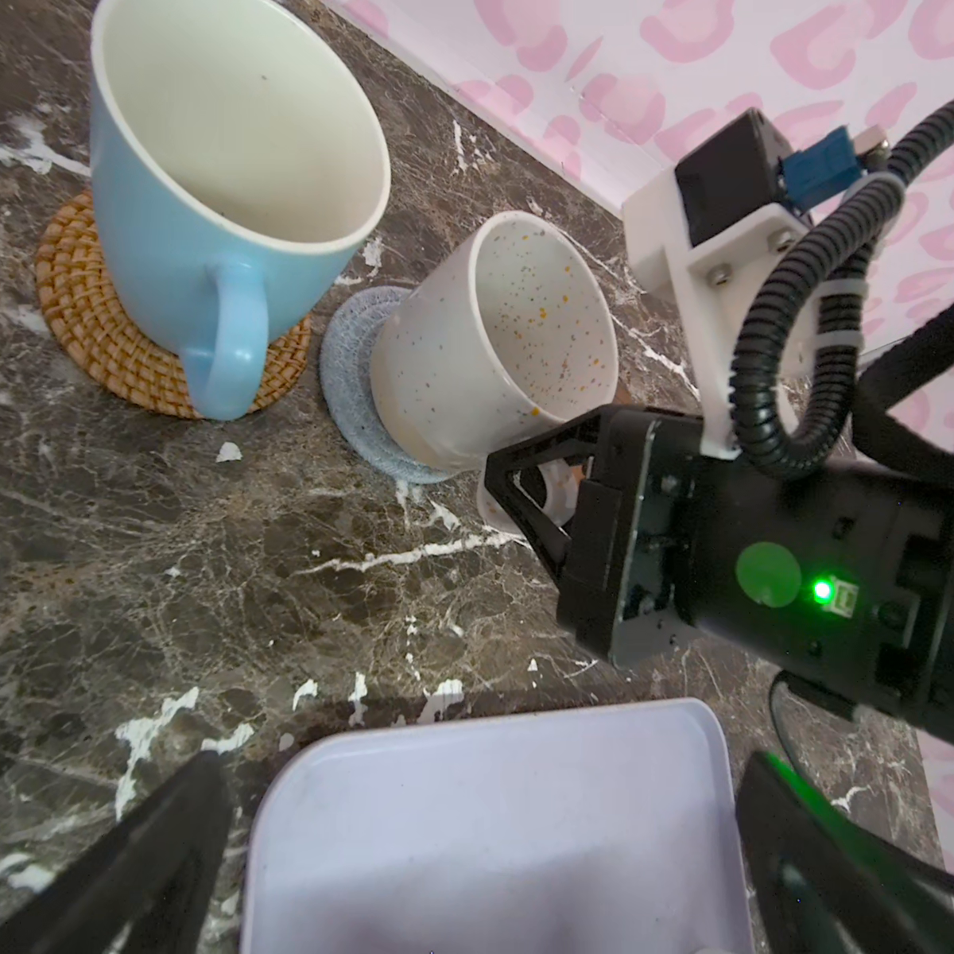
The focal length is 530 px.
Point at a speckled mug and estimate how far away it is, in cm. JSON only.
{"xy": [511, 323], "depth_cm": 28.7}
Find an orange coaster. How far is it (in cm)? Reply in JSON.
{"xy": [141, 372], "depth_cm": 21.6}
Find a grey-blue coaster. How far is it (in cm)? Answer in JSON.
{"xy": [352, 332], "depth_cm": 28.0}
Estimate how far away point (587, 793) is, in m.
0.296
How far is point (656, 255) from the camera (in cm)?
16.9
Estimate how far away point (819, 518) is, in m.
0.128
